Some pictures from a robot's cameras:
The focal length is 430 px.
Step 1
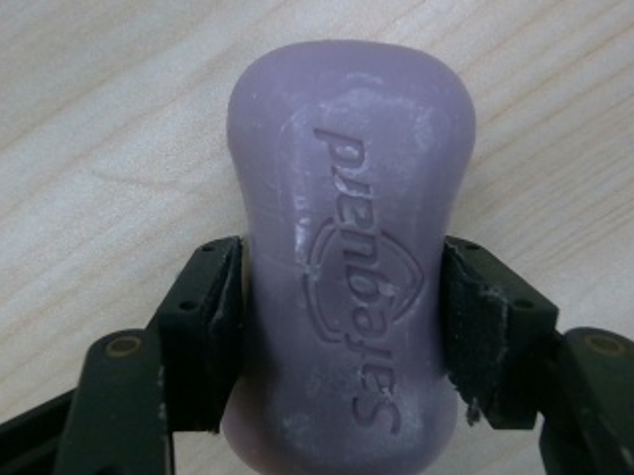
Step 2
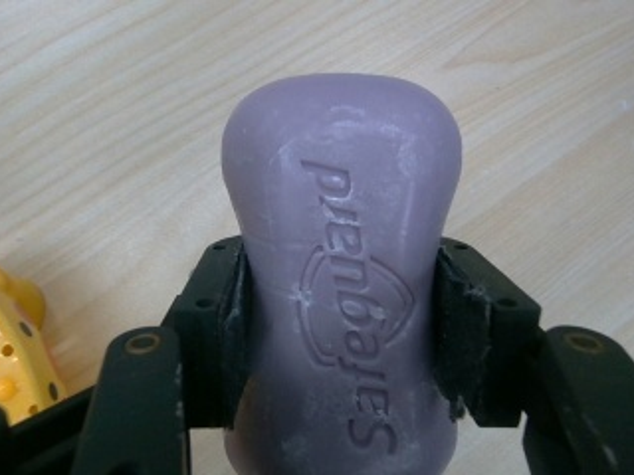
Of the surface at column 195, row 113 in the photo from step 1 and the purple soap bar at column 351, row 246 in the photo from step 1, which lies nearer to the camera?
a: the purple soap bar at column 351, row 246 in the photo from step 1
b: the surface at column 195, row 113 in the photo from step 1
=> a: the purple soap bar at column 351, row 246 in the photo from step 1
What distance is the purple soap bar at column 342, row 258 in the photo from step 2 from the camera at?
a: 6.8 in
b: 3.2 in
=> b: 3.2 in
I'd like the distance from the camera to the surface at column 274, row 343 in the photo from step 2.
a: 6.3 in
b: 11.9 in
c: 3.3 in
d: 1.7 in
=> c: 3.3 in
